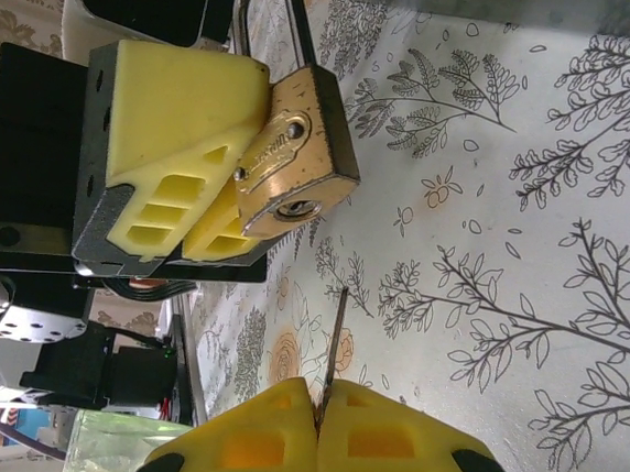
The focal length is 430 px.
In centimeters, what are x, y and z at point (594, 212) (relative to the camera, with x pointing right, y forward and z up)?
(5.4, 8.2, 0.4)

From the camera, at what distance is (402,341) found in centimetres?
12.9

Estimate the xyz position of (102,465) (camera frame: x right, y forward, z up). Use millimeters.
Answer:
(-134, 266, -145)

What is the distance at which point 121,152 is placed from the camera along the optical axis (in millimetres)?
89

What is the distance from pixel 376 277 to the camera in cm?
14.8

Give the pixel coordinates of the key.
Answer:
[337, 332]

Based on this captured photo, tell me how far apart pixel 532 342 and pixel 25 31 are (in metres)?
0.750

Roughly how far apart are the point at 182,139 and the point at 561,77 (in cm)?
8.4

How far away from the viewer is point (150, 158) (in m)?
0.088

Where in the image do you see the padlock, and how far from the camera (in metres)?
[293,163], 0.081 metres

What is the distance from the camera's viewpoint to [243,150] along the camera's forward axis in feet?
0.300

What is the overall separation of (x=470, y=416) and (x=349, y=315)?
66 mm

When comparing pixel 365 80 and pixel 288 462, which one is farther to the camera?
pixel 365 80

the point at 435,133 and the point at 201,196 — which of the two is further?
the point at 435,133

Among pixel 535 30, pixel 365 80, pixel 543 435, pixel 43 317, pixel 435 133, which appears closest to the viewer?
pixel 543 435

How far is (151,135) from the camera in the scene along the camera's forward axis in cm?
8.9

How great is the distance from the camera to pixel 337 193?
82 millimetres

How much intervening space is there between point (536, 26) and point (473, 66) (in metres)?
0.021

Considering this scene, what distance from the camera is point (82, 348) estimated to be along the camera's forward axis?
1.348 feet
